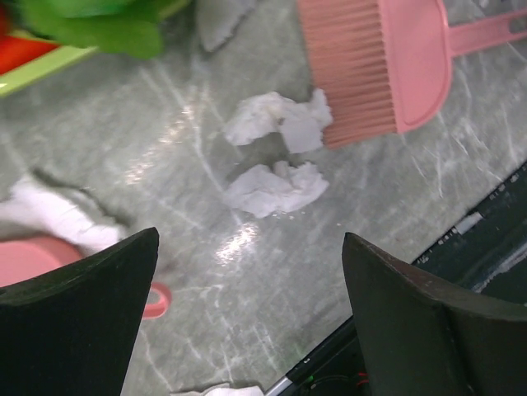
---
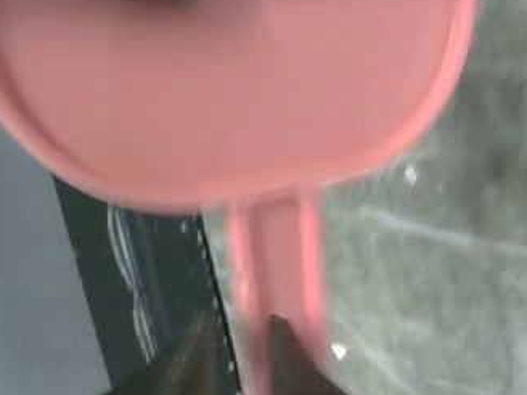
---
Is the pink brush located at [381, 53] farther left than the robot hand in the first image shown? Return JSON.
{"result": false}
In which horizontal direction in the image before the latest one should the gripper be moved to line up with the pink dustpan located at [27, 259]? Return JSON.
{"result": "left"}
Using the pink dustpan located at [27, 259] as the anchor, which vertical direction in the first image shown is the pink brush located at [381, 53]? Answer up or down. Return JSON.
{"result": "up"}
